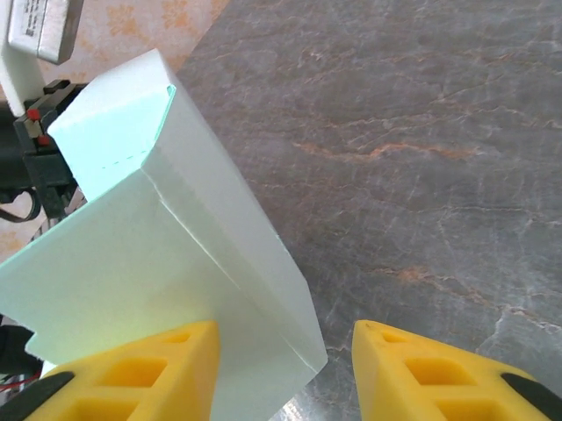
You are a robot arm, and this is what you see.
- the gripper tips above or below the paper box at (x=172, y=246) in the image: below
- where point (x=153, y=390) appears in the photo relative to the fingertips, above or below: below
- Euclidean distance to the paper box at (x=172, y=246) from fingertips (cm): 4
